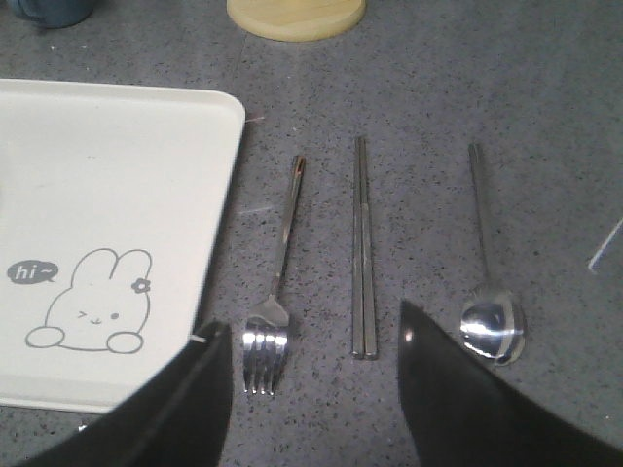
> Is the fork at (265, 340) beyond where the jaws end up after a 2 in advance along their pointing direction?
Yes.
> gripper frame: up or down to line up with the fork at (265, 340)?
For pointing at the fork at (265, 340), the required vertical shift in the tool frame is down.
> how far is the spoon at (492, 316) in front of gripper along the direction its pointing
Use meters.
Estimated 0.151 m.
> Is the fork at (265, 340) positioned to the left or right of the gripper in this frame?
It's left for the fork at (265, 340).
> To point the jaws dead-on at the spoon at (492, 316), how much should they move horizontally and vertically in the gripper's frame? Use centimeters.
It's 10.4 cm to the right and 8.2 cm down in the gripper's frame.
